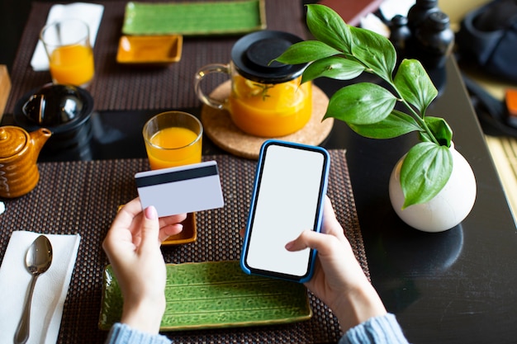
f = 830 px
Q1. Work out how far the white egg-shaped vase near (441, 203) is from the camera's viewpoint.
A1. The depth is 963 millimetres.

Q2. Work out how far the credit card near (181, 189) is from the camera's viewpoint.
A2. The depth is 945 millimetres.

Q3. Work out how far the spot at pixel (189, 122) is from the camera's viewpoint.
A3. The depth is 1066 millimetres.

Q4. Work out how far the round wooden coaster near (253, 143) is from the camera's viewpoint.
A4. The depth is 1119 millimetres.

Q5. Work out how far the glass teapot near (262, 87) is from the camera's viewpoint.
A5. The depth is 1085 millimetres.

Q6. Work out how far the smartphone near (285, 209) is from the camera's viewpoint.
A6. The depth is 968 millimetres.

